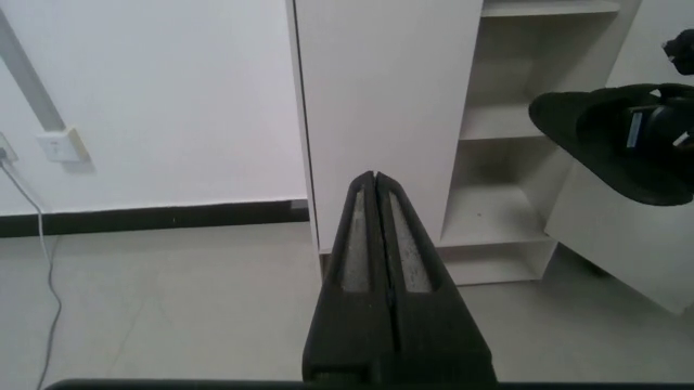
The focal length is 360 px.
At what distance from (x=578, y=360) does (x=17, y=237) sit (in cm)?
149.0

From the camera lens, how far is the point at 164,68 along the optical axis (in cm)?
80.1

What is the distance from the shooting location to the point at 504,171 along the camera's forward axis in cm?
95.2

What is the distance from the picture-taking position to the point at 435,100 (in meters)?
0.584

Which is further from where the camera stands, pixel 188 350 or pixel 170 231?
pixel 170 231

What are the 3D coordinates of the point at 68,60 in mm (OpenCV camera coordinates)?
(-614, -308, 780)

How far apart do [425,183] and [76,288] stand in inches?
35.41

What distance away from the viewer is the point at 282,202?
1.003 meters

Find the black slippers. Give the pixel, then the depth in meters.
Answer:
(622,129), 0.378 meters

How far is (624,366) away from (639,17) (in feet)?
2.216

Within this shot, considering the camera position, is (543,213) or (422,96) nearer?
(422,96)

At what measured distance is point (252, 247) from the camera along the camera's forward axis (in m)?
0.967

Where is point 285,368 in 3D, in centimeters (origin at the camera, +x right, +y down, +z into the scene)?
(-12.1, 35.8, 73.0)

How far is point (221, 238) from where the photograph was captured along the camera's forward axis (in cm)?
99.0

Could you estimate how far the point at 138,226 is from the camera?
1014 mm

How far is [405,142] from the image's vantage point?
62.7 centimetres

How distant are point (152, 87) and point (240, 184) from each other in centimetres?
31.6
